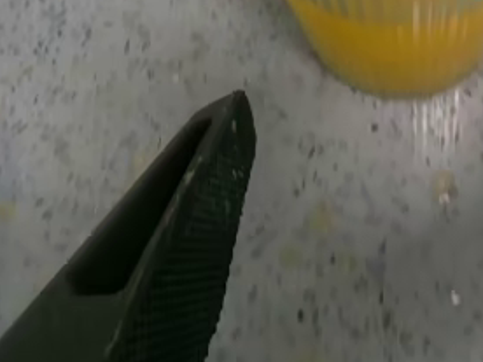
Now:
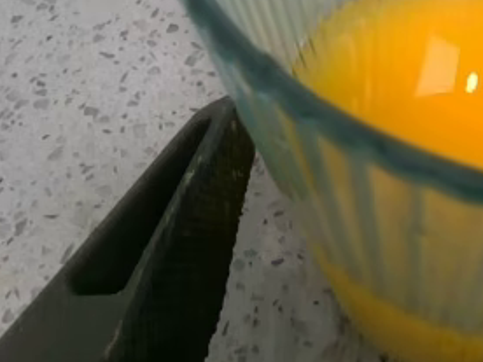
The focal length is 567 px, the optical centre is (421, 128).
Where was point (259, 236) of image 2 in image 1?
[258, 22]
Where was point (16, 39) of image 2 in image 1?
out of view
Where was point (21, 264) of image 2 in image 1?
[97, 57]
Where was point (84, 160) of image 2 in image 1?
out of view
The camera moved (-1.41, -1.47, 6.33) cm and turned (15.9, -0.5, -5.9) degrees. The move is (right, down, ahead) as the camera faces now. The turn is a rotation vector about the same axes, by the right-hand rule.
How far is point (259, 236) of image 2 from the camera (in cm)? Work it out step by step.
Match in image 1: (258, 22)
Lens distortion: small
Corrected for the turn = (258, 22) rotated by (-15.9, 0.5, 5.9) degrees = (270, 165)
Parallax in y = 165 − 236 = -71 px
Pixels from centre = 165 − 128 = 37 px
Depth = (focal length × move down − pixels from centre × move ahead) / parallax = (567 × (-1.47) − 37 × 6.33) / (-71) = (-833.49 − 234.21) / (-71) = -1067.7 / (-71) = 15.0 cm
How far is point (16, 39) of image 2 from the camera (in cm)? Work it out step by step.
Match in image 1: out of view, so can't triangulate
Depth ≈ 17.8 cm
